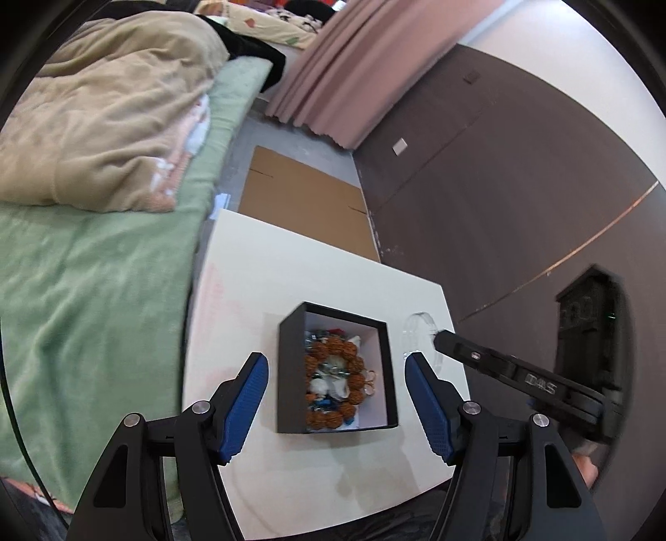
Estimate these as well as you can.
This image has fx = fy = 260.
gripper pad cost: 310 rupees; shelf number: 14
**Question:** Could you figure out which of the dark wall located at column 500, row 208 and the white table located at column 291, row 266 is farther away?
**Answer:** the dark wall

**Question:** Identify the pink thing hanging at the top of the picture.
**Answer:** A curtain

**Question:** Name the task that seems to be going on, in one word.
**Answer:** Grasping

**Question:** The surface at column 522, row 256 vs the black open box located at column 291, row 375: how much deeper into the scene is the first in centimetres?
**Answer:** about 43 cm

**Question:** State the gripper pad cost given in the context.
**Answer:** 310 rupees

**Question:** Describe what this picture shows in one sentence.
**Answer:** A gripper with blue pads is held over a white table with an open black box of beads and small items, next to a bed with a green cover.

